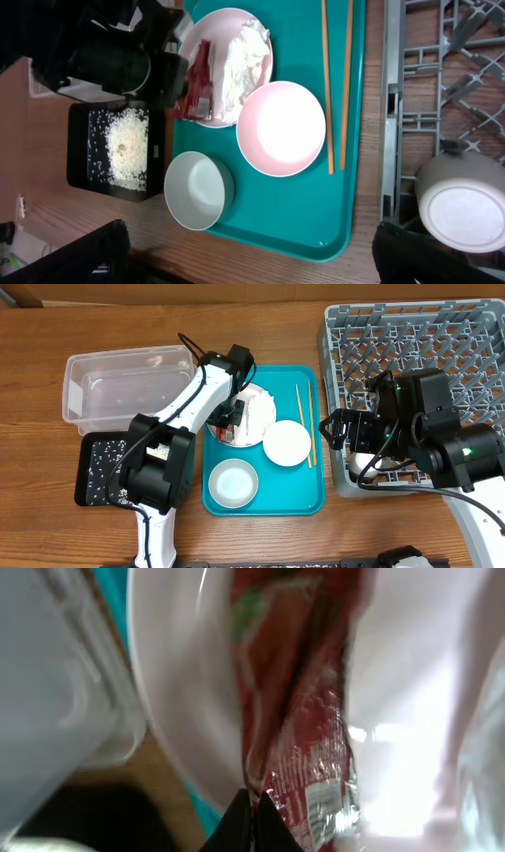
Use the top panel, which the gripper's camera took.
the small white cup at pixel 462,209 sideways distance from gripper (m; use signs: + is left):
-0.154
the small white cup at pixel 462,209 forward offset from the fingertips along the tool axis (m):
0.076
